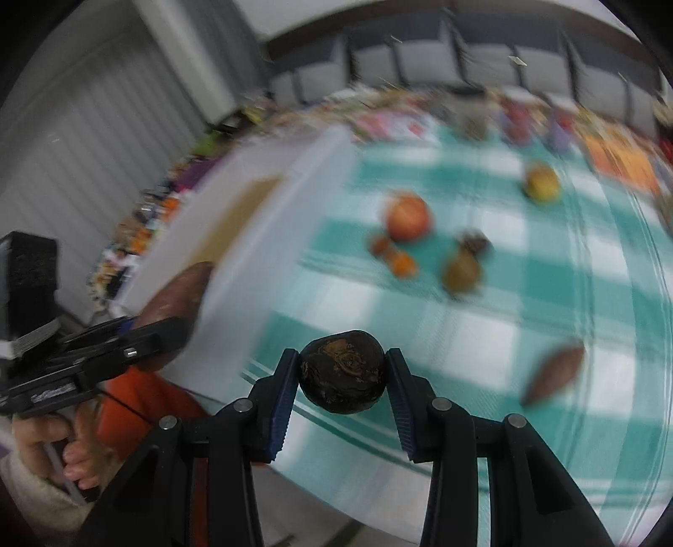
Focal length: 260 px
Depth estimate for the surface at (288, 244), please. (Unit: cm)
34.1cm
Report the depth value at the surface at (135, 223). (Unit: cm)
105.3cm
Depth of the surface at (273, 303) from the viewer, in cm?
33.6cm
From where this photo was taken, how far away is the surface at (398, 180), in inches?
16.6in
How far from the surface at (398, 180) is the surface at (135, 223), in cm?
138.4cm
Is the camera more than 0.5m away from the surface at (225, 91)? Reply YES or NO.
YES
